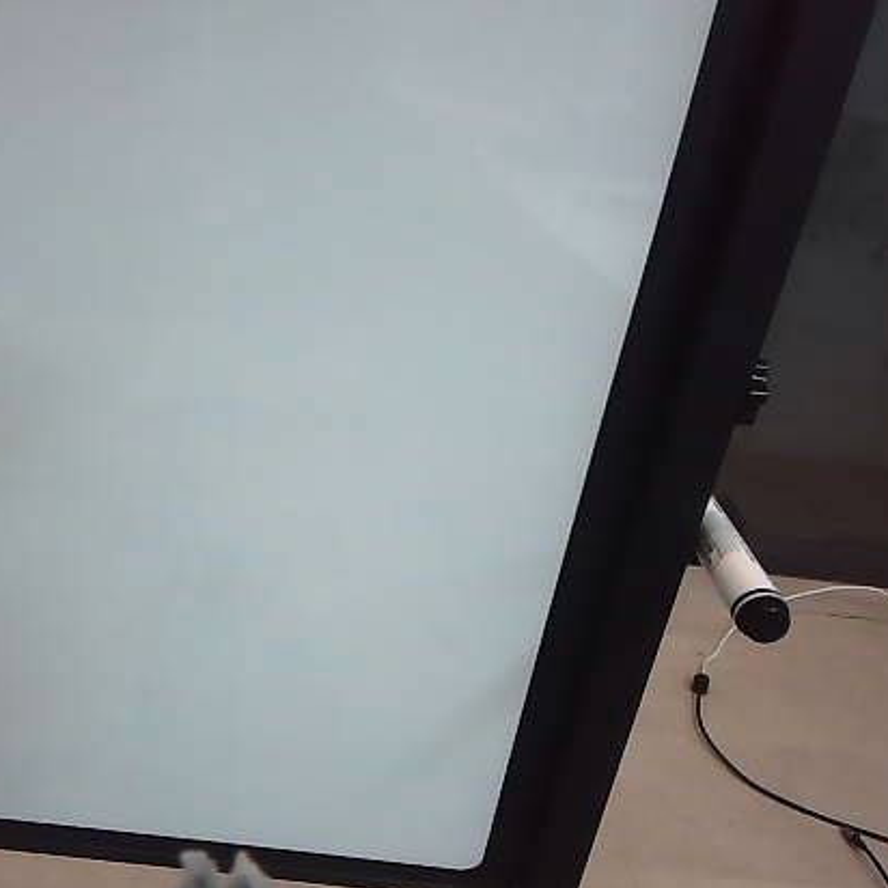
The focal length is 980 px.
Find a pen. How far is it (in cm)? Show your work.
Position in the image: (736, 576)
Edges: (715, 589), (758, 560)
Apparent size = sqrt((758 - 715)**2 + (589 - 560)**2) = 52 px
True size ~ 1.6 cm
Depth = focal length * true size / apparent size = 980 * 1.6 / 52 = 30.2 cm
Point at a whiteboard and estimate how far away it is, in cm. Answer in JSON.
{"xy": [106, 389], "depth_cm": 32.9}
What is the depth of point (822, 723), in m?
1.827
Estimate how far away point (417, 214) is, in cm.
29.9
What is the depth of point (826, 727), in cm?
182.1
